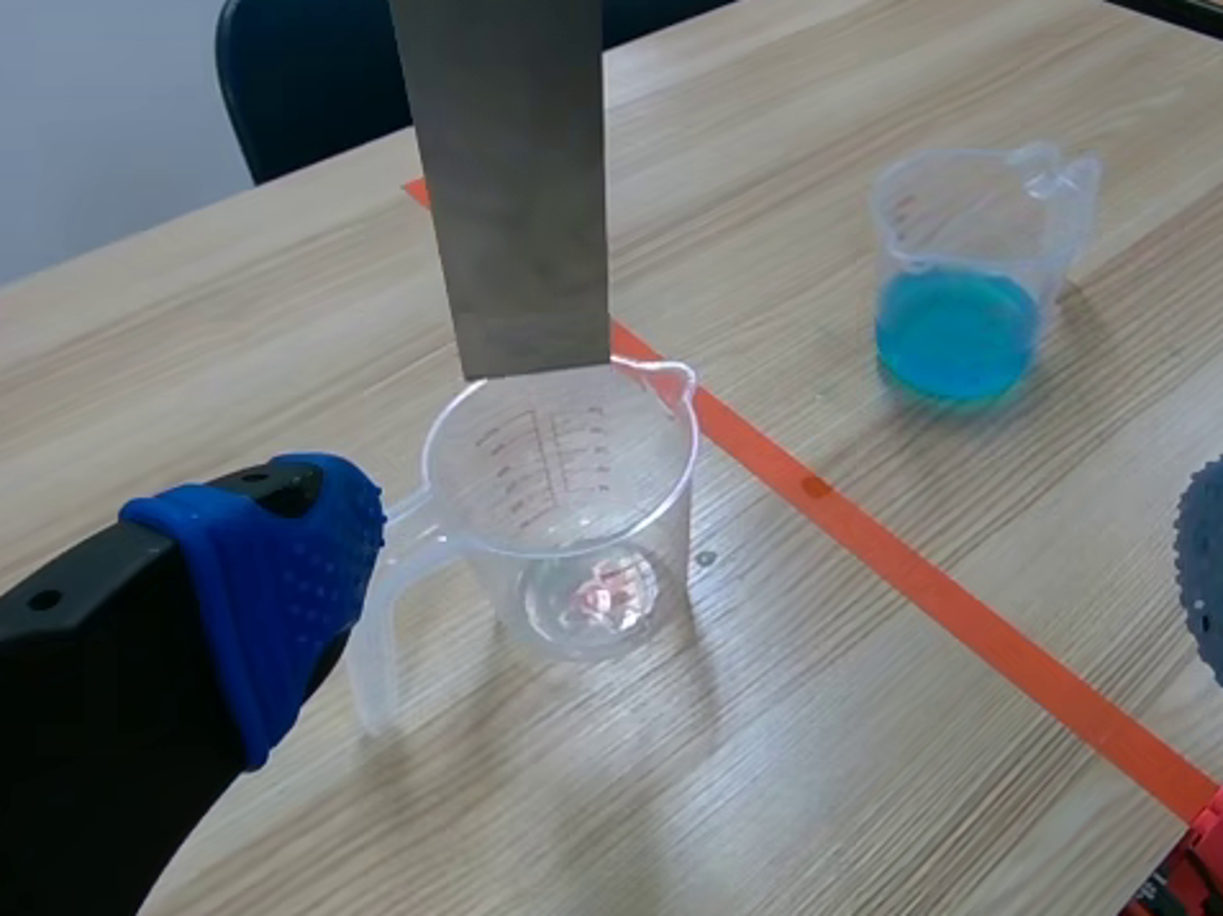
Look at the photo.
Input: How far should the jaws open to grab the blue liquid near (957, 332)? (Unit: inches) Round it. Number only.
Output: 3
